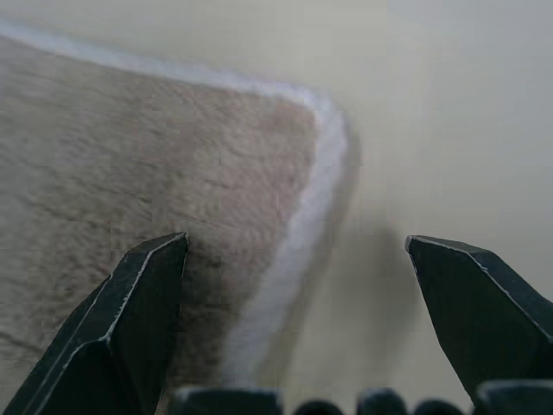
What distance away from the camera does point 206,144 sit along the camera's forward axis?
0.112 m

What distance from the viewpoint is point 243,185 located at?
0.351 feet

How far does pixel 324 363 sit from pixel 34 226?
0.092 meters

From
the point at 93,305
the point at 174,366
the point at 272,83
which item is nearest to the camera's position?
the point at 93,305

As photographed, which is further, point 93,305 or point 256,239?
point 256,239

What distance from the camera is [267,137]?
0.373 feet

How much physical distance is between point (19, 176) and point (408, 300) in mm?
126

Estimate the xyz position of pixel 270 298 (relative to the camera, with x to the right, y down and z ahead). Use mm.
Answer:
(-1, 26, 96)

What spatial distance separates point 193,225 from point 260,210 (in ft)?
0.067

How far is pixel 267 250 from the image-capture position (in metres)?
0.100

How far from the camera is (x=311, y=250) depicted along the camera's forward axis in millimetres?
103

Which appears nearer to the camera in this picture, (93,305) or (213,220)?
(93,305)

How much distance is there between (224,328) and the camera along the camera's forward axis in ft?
0.301

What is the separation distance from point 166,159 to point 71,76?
0.056 m

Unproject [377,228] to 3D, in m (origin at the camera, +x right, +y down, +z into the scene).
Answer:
(0.033, 0.007, 0.109)

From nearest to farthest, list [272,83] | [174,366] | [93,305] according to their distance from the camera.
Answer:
1. [93,305]
2. [174,366]
3. [272,83]

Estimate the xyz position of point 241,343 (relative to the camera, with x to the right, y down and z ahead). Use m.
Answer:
(-0.008, 0.036, 0.091)

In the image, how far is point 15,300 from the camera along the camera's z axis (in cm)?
9.0

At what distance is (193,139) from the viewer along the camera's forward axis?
113 mm

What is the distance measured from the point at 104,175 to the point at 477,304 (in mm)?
107

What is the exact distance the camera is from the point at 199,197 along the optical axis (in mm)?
105

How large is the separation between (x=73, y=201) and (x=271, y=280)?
0.212ft
